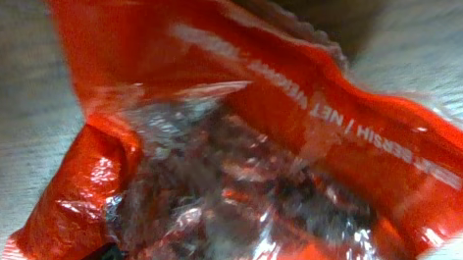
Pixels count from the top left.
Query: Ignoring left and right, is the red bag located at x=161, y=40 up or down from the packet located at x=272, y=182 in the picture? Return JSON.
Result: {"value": "up"}
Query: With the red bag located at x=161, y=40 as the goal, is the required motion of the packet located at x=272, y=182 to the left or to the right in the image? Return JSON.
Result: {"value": "left"}
